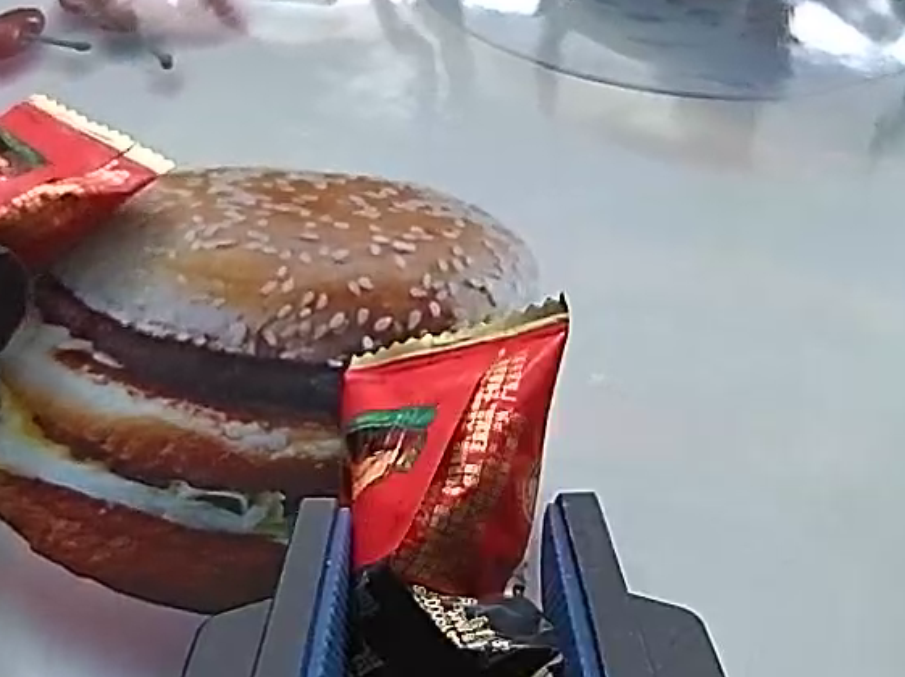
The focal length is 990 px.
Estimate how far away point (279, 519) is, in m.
0.142
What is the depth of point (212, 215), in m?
0.176
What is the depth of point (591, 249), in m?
0.166
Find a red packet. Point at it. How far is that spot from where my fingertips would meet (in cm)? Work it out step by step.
Where the fingertips would meet: at (444, 541), depth: about 12.9 cm
Red packet: at (444, 419), depth: about 12.3 cm
Ahead = object depth - fingertip depth = 12.3 - 12.9 = -0.6 cm
Right of the fingertips: about 0.0 cm
Down from the fingertips: about -1.8 cm
Total distance = sqrt(ahead^2 + right^2 + down^2) = sqrt((-0.6)^2 + 0.0^2 + (-1.8)^2) = 1.9 cm
